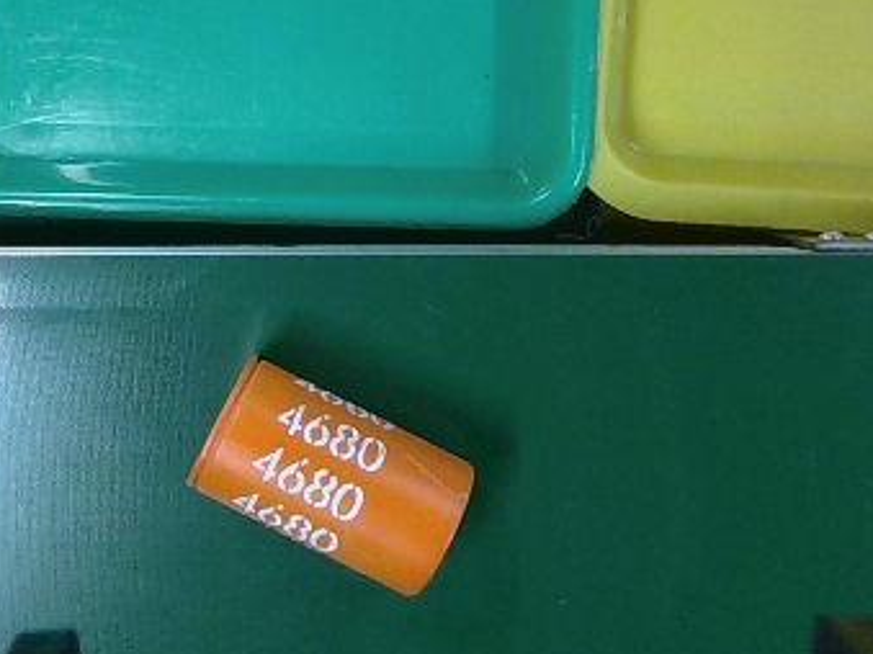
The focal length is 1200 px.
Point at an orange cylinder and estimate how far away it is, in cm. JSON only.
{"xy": [320, 469], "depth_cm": 37.8}
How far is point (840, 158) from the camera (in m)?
0.452
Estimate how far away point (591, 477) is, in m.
0.396
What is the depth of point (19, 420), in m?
0.404
